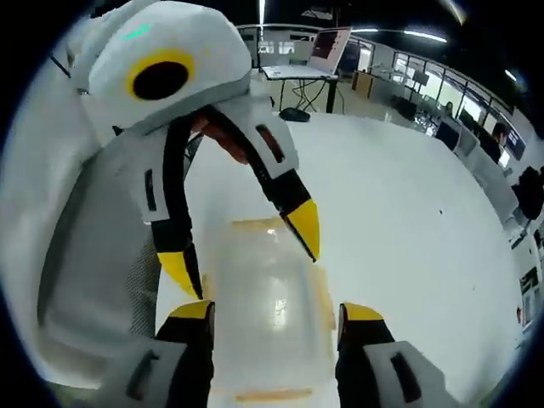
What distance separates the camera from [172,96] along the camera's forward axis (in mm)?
62

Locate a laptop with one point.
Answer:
(327, 47)

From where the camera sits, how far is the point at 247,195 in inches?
12.44

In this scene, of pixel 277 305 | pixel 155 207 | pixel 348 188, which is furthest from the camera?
pixel 348 188

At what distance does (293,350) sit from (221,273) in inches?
5.50

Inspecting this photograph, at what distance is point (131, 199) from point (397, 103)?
5208 millimetres

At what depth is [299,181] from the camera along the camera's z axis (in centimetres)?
10.9

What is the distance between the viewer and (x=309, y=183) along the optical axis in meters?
0.335

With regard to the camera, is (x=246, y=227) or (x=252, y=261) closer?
(x=252, y=261)

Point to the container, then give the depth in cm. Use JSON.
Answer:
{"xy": [268, 314], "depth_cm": 19.7}

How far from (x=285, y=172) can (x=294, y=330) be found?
0.183 m

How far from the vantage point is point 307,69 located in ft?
1.886

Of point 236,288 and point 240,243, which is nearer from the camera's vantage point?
point 236,288

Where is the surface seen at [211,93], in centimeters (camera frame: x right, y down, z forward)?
(-3.2, -6.4, 7.3)

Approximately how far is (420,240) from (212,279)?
364mm

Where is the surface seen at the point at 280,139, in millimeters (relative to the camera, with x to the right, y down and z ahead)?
(5, -46, 101)

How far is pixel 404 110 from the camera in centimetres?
293.9

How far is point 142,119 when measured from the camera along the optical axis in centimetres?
6.4

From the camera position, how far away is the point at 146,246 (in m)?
0.247
